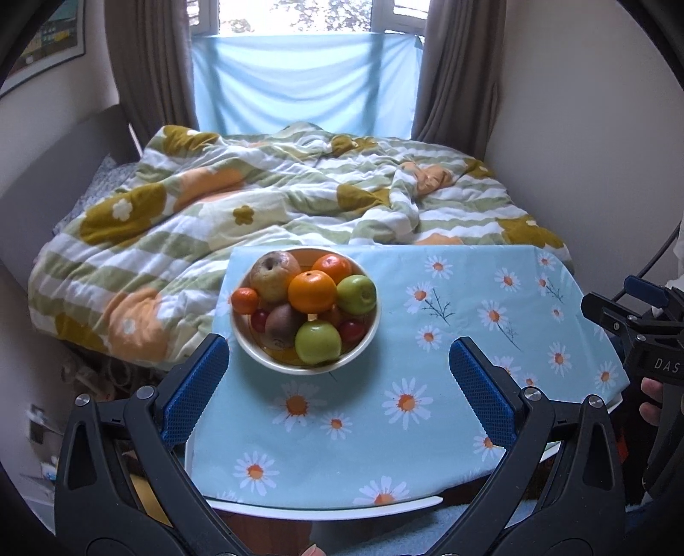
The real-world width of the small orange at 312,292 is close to 0.06 metres.
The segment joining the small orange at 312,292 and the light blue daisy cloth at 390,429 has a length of 0.19 metres.
